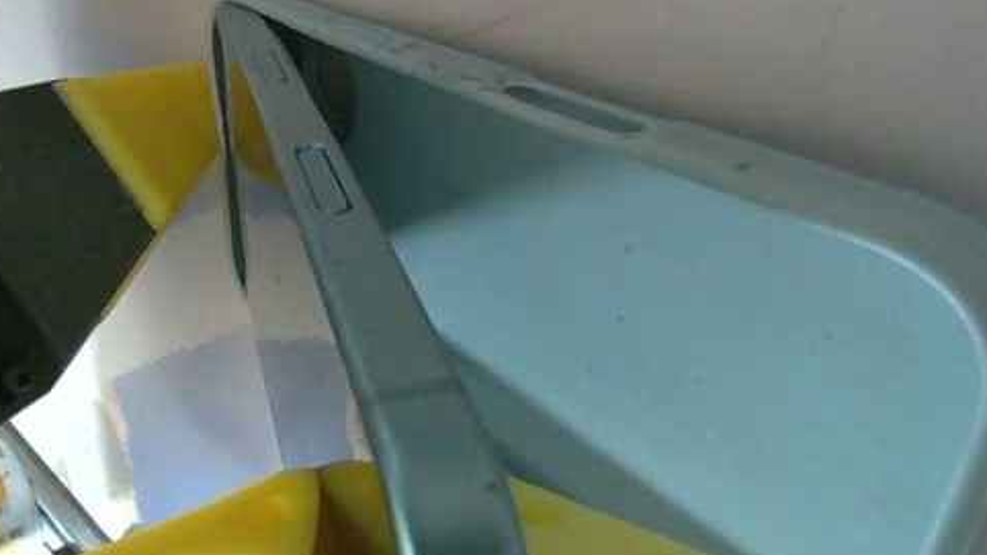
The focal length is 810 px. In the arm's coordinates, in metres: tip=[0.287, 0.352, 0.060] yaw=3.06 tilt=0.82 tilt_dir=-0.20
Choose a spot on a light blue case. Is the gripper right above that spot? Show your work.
Light blue case: at (744, 347)
Going straight down, the gripper lands at: (622, 370)
Error right in the image ≈ 0.018 m
Error up in the image ≈ 0.013 m
Image right, in the arm's axes = (cos(yaw), sin(yaw)) = (cos(3.06), sin(3.06)) = (-0.997, 0.082)
Image up, in the arm's axes = (-sin(yaw), cos(yaw)) = (-0.082, -0.997)
Move = error right × image right + error up × image up = 0.018 × (-0.997, 0.082) + 0.013 × (-0.082, -0.997) = (-0.019, -0.011) m
Goal = tip + move = (0.287, 0.352) + (-0.019, -0.011) = (0.268, 0.341) m
Distance to move = √((-0.019)² + (-0.011)²) = 0.022 m
Lined up (within 0.02 m)? 0.022 ≥ 0.02, so no
